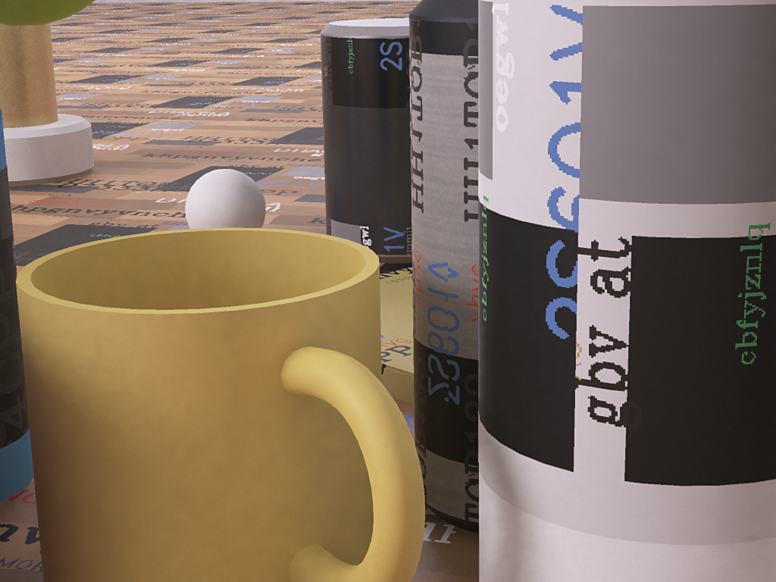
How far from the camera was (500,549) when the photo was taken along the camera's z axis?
26.7cm

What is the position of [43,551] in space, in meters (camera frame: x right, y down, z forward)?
(-0.077, 0.058, 0.297)

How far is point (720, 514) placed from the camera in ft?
0.789

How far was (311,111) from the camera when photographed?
1.192 m

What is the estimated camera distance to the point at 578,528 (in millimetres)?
248

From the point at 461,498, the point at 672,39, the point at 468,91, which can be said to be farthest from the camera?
the point at 461,498

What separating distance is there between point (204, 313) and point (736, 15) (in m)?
0.113

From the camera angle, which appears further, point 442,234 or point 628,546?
point 442,234

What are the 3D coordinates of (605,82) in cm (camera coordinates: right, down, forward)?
(3.7, -3.5, 22.5)

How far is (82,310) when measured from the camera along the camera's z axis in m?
0.264

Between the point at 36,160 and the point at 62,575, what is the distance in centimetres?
59.6

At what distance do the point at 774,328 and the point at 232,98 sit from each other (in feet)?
3.637

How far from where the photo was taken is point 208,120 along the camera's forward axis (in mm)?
1144

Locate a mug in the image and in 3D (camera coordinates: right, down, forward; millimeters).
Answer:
(216, 411), at (-34, 24, 265)

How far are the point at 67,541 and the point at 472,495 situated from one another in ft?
0.339

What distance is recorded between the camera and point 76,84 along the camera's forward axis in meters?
1.464

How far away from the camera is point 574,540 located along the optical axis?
0.250 meters

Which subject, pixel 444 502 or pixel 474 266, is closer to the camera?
pixel 474 266
